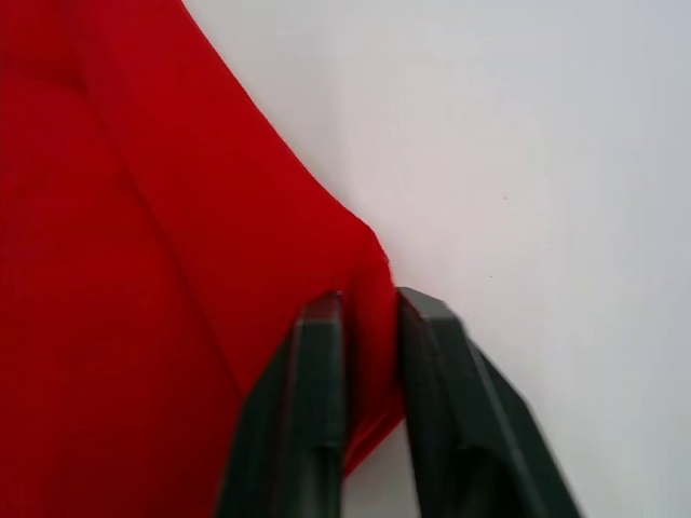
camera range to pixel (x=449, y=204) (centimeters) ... 11.9
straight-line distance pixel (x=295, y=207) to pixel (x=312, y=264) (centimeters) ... 1.7
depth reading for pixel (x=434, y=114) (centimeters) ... 12.9
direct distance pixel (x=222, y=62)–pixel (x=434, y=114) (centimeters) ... 6.9
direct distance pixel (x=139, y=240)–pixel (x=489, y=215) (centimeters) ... 9.8
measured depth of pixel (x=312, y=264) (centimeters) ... 10.3
